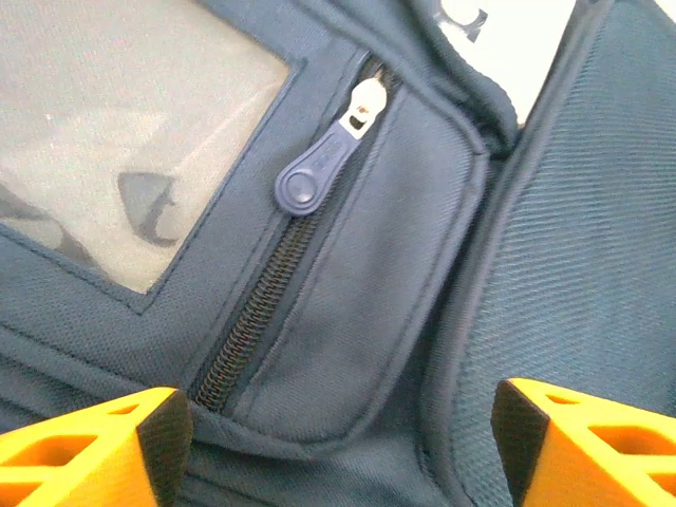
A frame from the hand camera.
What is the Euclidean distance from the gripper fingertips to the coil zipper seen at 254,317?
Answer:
3.3cm away.
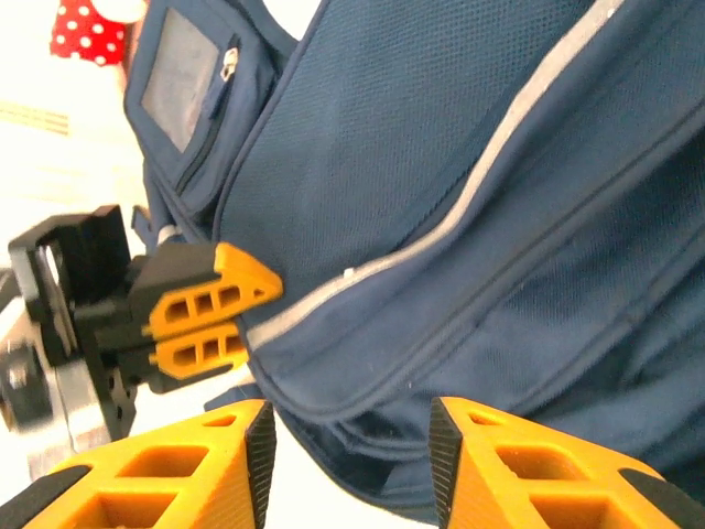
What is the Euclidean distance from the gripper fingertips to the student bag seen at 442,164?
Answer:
10.0cm away.
